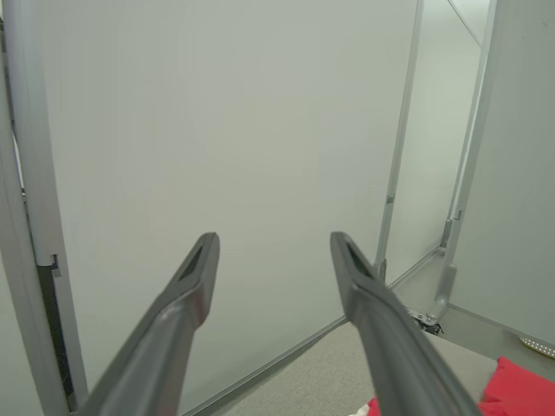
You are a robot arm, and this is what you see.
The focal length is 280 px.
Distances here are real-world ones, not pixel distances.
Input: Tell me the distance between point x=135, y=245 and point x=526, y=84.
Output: 836 mm.
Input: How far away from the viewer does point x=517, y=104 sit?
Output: 621 mm.
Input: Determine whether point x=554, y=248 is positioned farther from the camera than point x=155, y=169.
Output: Yes.
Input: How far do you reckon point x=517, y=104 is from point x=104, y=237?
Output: 850 mm.
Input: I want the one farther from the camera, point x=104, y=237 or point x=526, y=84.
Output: Point x=526, y=84.
